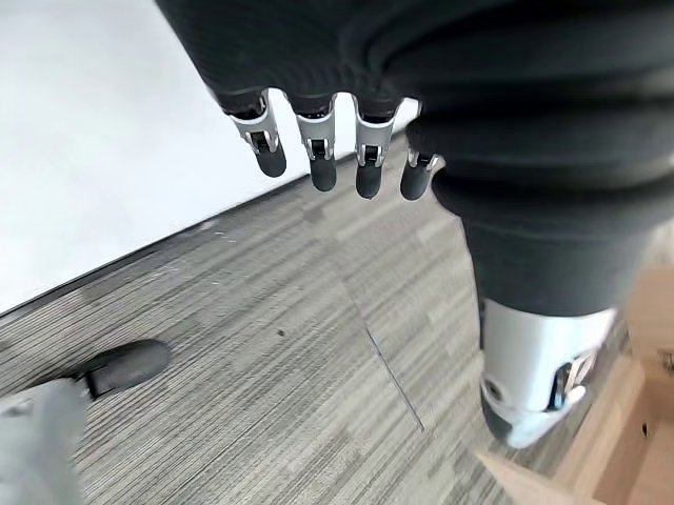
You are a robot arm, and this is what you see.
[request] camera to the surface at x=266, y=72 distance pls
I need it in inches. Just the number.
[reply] 3
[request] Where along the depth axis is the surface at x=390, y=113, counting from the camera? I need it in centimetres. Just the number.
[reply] 13
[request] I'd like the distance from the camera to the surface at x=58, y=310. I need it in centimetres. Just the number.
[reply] 47
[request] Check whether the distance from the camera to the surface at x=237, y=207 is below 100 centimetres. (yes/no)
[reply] yes
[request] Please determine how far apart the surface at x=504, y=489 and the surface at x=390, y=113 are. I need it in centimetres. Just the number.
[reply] 99
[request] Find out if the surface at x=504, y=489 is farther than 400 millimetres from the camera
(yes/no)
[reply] yes
